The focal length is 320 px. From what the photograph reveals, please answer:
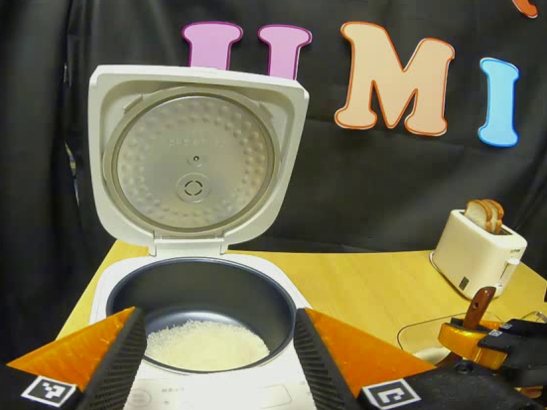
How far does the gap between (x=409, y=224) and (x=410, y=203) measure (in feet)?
0.245

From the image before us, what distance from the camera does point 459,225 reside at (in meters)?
0.650

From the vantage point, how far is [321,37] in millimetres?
642

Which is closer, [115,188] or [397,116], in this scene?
[115,188]

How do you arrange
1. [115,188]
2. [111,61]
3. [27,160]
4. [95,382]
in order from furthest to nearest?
[111,61] → [27,160] → [115,188] → [95,382]

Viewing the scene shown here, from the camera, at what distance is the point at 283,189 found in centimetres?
38.3

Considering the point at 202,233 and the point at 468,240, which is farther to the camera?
the point at 468,240

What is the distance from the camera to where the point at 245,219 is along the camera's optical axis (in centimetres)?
39.5

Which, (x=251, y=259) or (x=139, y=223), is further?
(x=251, y=259)

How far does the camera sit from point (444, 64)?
672 millimetres

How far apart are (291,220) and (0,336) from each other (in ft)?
2.644

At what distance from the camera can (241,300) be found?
387 millimetres

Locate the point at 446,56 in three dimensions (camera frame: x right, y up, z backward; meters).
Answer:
(0.477, 0.422, -0.663)

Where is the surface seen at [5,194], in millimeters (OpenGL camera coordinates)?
(-544, 11, -480)

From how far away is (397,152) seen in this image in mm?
771

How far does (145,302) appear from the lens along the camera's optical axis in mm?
342

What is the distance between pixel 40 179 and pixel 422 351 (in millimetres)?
832

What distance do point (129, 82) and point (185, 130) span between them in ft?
0.265

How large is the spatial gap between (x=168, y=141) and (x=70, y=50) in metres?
0.535

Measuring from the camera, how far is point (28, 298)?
1.882ft

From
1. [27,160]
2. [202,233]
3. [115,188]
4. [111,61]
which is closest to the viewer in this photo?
[115,188]

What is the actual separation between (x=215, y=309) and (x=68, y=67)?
67.0 centimetres

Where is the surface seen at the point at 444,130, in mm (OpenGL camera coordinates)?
(469, 212, -749)
